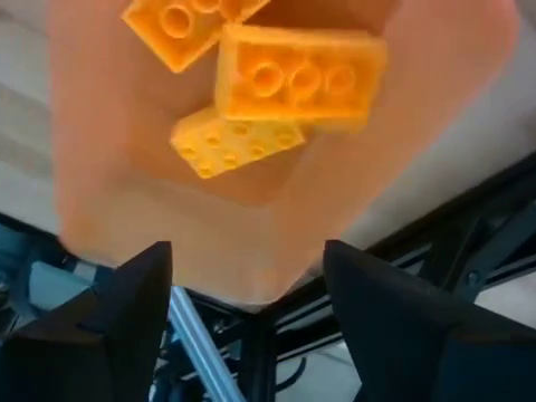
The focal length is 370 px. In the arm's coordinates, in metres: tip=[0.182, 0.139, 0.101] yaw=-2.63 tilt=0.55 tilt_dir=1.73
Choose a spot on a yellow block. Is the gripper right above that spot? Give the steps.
Yellow block: at (297, 74)
Going straight down, the gripper lands at: (283, 109)
Offset right in the picture ≈ 0.003 m
Offset up in the picture ≈ 0.013 m
Picture right, in the arm's axes = (cos(yaw), sin(yaw)) = (cos(-2.63), sin(-2.63)) = (-0.872, -0.490)
Picture up, in the arm's axes = (-sin(yaw), cos(yaw)) = (0.490, -0.872)
Move = offset right × picture right + offset up × picture up = 0.003 × (-0.872, -0.490) + 0.013 × (0.490, -0.872) = (0.004, -0.013) m
Target = tip + move = (0.182, 0.139) + (0.004, -0.013) = (0.186, 0.126) m
Length of the move = √(0.004² + (-0.013)²) = 0.014 m
Lined up (within 0.02 m)? 0.014 < 0.02, so yes
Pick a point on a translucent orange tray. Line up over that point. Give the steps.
Translucent orange tray: at (248, 221)
Going straight down, the gripper lands at: (283, 109)
Offset right in the picture ≈ -0.012 m
Offset up in the picture ≈ -0.094 m
Picture right, in the arm's axes = (cos(yaw), sin(yaw)) = (cos(-2.63), sin(-2.63)) = (-0.872, -0.490)
Picture up, in the arm's axes = (-sin(yaw), cos(yaw)) = (0.490, -0.872)
Move = offset right × picture right + offset up × picture up = -0.012 × (-0.872, -0.490) + (-0.094) × (0.490, -0.872) = (-0.036, 0.088) m
Target = tip + move = (0.182, 0.139) + (-0.036, 0.088) = (0.146, 0.227) m
Length of the move = √((-0.036)² + 0.088²) = 0.095 m
Lined up before the move (within 0.02 m)? 0.095 ≥ 0.02, so no
